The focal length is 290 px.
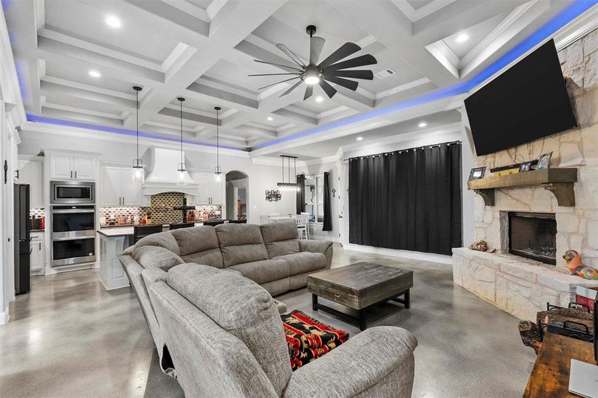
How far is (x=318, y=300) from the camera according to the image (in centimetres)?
383

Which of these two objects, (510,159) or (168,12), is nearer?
(168,12)

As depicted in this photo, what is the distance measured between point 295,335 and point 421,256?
5224mm

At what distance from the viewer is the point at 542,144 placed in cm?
322

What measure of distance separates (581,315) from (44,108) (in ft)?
25.5

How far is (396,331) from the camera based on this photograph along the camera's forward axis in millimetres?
1422

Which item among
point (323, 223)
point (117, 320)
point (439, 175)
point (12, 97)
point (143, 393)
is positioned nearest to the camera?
point (143, 393)

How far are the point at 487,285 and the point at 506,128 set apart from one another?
77.4 inches

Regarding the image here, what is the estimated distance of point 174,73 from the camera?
3.76m

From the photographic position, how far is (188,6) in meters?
2.72

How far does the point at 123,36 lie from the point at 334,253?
577 centimetres

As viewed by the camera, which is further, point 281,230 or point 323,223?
point 323,223

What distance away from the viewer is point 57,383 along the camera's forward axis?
212 centimetres

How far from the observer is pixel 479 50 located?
3.56m

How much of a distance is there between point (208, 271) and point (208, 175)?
22.1 feet

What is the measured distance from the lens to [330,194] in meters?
9.16

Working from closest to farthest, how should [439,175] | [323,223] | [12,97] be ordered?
[12,97], [439,175], [323,223]

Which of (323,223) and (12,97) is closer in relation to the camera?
(12,97)

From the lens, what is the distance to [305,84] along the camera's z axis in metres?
4.21

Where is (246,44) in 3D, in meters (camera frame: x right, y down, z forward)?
(-0.59, -1.75, 3.30)

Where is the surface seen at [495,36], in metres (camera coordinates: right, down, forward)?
(2.20, -1.82, 3.26)

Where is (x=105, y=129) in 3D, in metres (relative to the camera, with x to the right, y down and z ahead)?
(-4.11, -1.48, 6.19)

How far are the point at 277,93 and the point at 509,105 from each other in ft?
10.3
